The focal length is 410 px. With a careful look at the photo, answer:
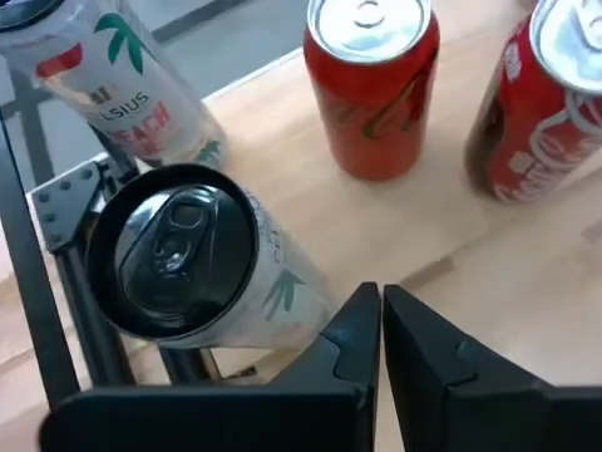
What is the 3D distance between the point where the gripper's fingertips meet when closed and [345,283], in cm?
16.1

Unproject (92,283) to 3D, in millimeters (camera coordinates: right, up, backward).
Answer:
(-60, -17, -124)

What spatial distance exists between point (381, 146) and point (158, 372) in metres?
0.231

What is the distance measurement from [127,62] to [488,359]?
0.200m

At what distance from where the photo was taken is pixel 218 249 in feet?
0.405

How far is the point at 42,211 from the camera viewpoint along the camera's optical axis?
14.09 inches

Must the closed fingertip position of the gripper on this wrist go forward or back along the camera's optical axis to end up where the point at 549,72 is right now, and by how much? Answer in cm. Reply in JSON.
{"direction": "forward", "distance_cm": 4.2}

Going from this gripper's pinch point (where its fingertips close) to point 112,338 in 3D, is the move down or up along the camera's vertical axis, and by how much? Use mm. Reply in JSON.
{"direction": "down", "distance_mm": 65}

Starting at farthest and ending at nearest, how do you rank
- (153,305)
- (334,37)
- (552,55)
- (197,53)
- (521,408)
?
1. (197,53)
2. (334,37)
3. (552,55)
4. (153,305)
5. (521,408)

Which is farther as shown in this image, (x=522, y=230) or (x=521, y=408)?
(x=522, y=230)

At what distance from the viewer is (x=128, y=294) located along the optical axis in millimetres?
124

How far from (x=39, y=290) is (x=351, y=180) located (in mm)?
193

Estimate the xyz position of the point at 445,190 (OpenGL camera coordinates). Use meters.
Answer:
(0.099, 0.025, -0.270)

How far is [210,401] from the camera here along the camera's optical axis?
0.035 meters

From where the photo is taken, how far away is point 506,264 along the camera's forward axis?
11.37 inches

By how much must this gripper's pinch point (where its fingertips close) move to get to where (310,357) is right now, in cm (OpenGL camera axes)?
(-2.0, -0.1, 4.2)

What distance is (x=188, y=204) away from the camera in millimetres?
128

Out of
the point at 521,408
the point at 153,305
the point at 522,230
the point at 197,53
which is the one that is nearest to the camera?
the point at 521,408

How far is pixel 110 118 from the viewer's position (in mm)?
220

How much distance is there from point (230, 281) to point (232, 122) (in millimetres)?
222

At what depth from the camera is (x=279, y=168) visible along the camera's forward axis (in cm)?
30.0

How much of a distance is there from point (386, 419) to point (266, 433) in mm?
275

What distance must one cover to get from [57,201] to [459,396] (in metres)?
0.379

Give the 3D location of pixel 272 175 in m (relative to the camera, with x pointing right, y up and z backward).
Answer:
(-0.020, 0.037, -0.300)

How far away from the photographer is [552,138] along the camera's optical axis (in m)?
0.170

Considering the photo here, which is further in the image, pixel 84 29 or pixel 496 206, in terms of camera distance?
pixel 496 206

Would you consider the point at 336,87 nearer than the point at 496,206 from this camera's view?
Yes
